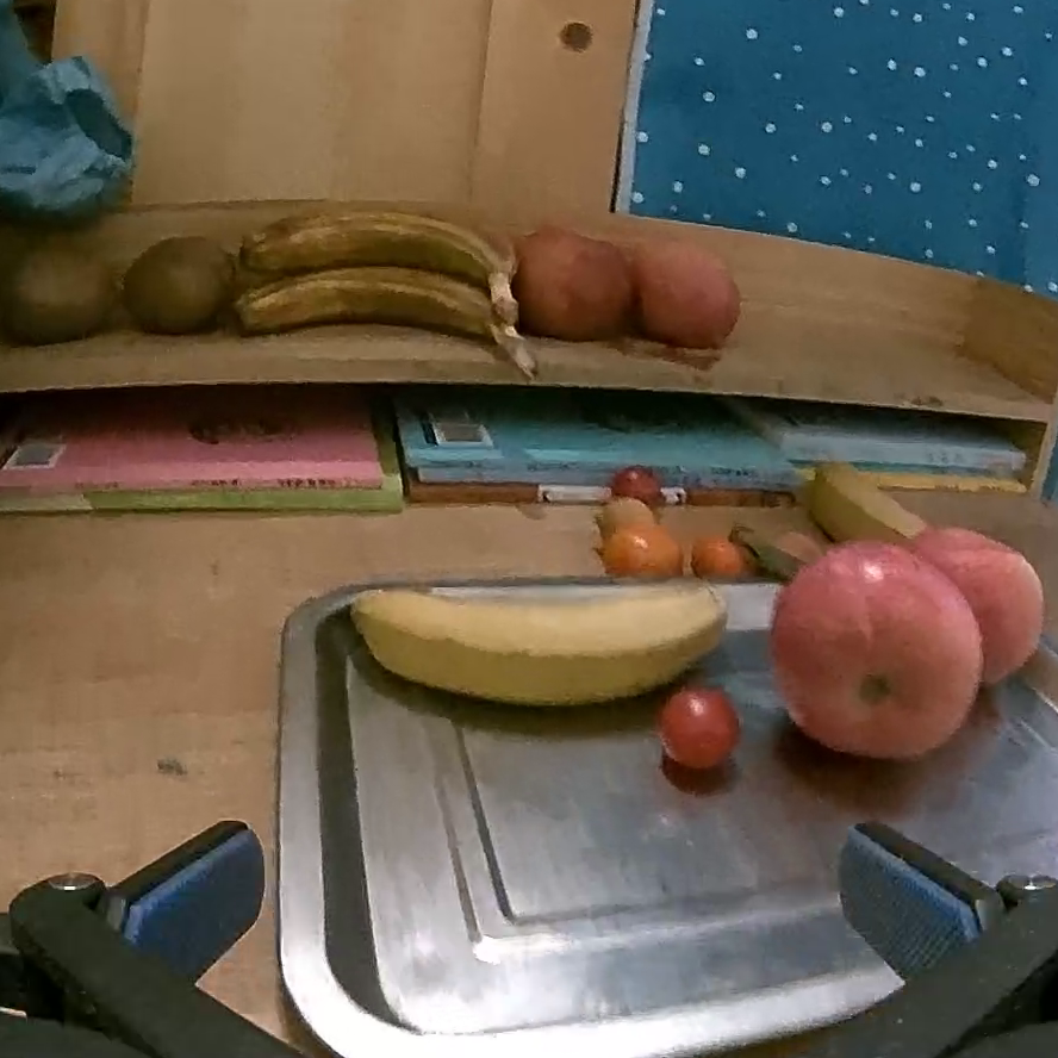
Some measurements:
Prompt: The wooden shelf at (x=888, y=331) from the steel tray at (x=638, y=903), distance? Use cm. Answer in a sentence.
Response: From the wooden shelf at (x=888, y=331) to the steel tray at (x=638, y=903) it is 51.3 cm.

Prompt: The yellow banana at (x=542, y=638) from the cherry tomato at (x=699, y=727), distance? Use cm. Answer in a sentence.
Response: From the yellow banana at (x=542, y=638) to the cherry tomato at (x=699, y=727) it is 5.5 cm.

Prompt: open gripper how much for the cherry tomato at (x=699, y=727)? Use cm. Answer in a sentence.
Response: A grasp on the cherry tomato at (x=699, y=727) requires a jaw opening of about 2.4 cm.

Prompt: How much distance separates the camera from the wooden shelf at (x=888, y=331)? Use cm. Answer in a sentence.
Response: Along the camera's viewing axis, the wooden shelf at (x=888, y=331) is 58.7 cm out.

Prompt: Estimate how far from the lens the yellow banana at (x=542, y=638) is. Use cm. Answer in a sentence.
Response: The distance from the camera to the yellow banana at (x=542, y=638) is 27.3 cm.

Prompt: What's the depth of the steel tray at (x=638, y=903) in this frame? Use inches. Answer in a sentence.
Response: The steel tray at (x=638, y=903) has a depth from the camera of 8.5 in.

